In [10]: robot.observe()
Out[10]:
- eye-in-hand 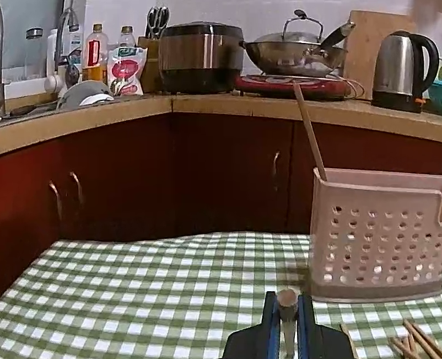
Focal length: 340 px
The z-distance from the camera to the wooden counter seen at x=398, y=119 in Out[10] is sixty-six centimetres.
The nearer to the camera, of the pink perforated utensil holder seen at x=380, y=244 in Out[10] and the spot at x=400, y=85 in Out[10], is the pink perforated utensil holder seen at x=380, y=244 in Out[10].
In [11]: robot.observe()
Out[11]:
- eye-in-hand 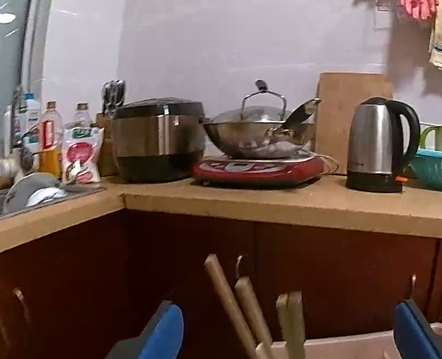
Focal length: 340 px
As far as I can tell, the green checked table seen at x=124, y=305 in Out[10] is thirty-eight centimetres from the camera.
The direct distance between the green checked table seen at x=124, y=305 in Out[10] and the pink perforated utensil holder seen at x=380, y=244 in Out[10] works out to thirty-one centimetres.
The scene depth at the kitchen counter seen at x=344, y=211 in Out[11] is sixty centimetres.
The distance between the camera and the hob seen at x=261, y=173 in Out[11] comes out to eighty centimetres.
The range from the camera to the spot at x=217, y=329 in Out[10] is thirty-three centimetres.
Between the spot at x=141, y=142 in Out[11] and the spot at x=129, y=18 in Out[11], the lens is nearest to the spot at x=141, y=142 in Out[11].
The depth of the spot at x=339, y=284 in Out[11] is sixty-three centimetres.
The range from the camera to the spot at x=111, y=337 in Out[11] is seventy-eight centimetres.
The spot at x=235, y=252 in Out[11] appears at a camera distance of seventy-three centimetres.
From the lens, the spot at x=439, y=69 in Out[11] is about ninety-one centimetres away.
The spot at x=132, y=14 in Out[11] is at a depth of one hundred fifty-two centimetres.
